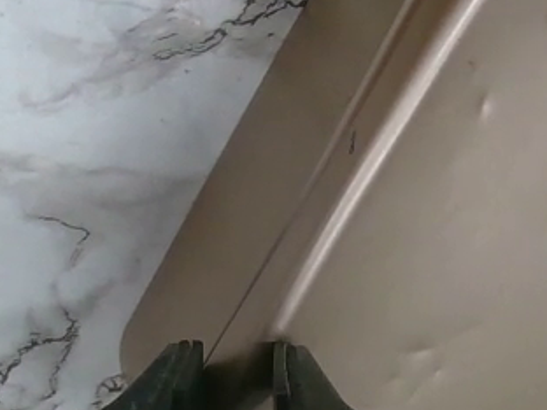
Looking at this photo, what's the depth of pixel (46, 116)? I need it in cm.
I'd say 18 cm.
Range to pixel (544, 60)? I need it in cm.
15 cm or so.
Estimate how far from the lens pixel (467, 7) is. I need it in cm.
It's about 14 cm away.
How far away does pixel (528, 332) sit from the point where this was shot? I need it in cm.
I'd say 17 cm.
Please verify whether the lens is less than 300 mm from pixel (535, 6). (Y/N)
Y
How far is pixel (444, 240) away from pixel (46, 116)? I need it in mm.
Roughly 105 mm.
